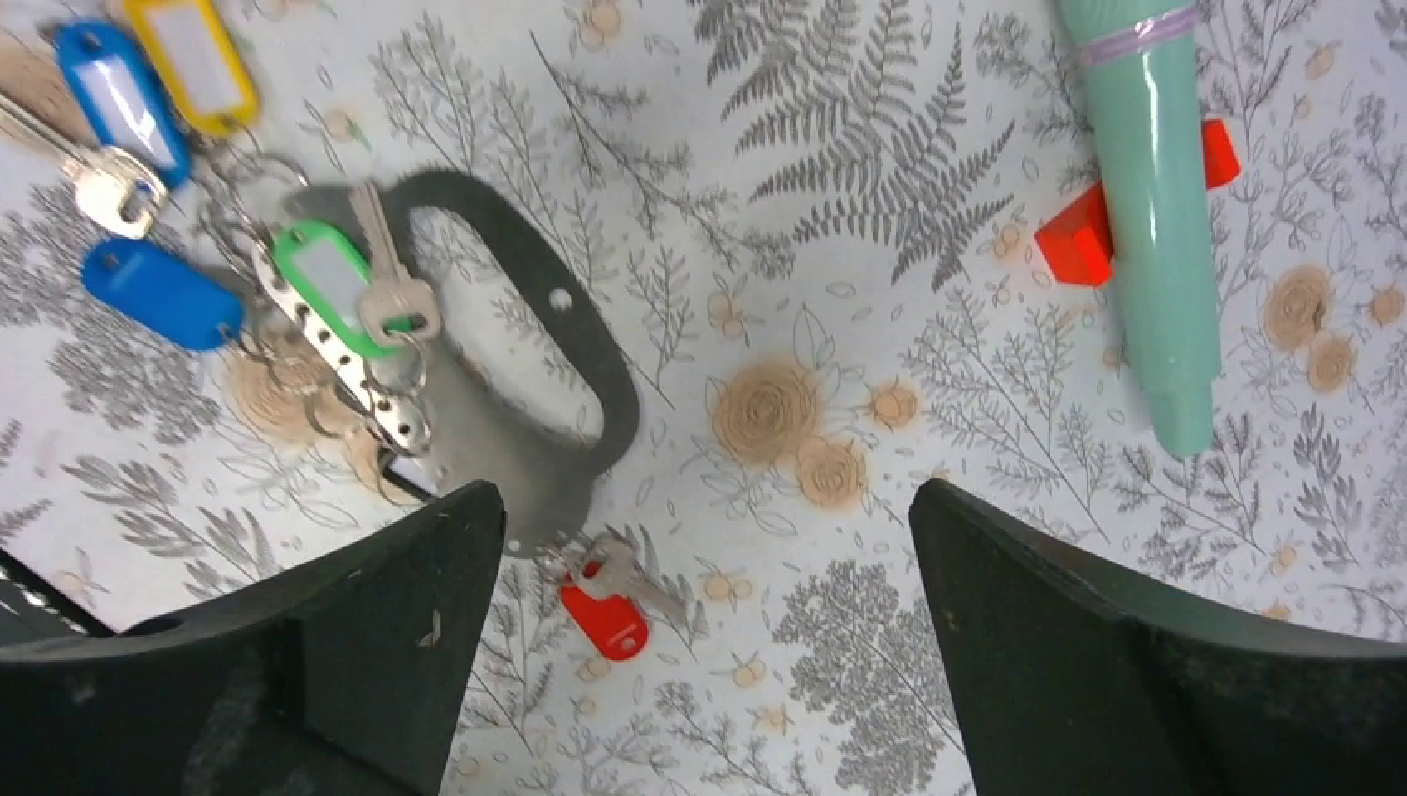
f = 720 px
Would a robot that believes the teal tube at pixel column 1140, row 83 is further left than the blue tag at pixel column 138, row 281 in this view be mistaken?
yes
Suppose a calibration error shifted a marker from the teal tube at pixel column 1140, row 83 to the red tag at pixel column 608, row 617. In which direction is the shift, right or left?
left
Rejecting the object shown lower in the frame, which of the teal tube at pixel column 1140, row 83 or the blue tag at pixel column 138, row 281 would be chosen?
the teal tube
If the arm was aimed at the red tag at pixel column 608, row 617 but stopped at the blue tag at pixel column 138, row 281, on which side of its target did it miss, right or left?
left
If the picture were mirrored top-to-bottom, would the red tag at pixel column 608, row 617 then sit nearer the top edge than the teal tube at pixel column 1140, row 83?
yes
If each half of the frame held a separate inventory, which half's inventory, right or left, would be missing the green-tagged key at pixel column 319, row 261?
right
